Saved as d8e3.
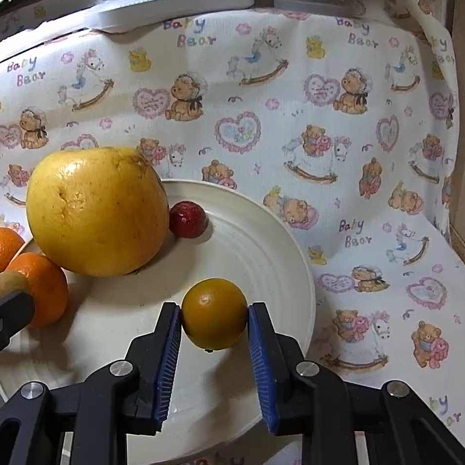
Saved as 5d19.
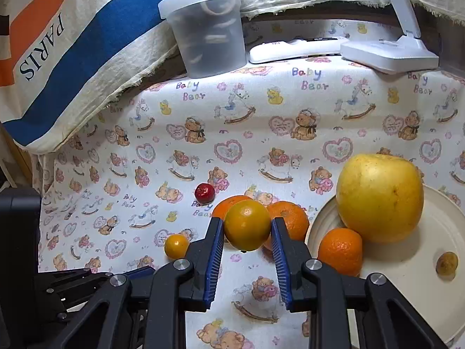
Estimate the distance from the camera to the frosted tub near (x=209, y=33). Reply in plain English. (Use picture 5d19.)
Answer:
It's about 7.9 in away.
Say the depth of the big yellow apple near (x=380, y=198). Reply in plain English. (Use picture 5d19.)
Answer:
I'd estimate 5.4 in.
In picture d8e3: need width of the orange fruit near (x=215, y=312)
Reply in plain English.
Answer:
1.0 in wide.
